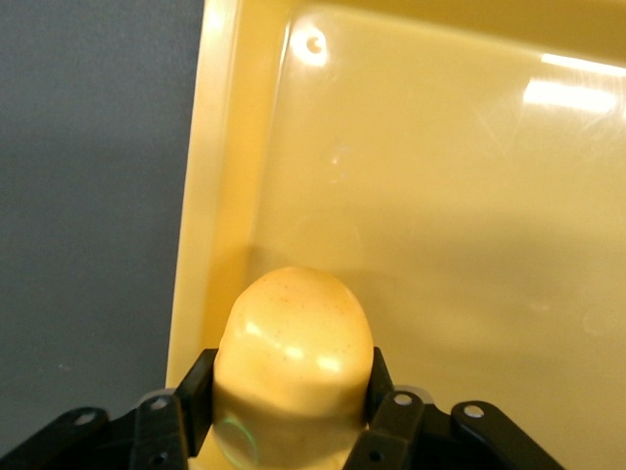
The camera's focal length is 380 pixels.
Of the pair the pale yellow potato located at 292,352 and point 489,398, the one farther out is point 489,398.
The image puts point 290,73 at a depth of 16.1 centimeters.
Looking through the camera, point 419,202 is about 17.1 centimeters away.
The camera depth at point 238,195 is 16.3 centimeters.
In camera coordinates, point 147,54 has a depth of 16.8 centimeters.
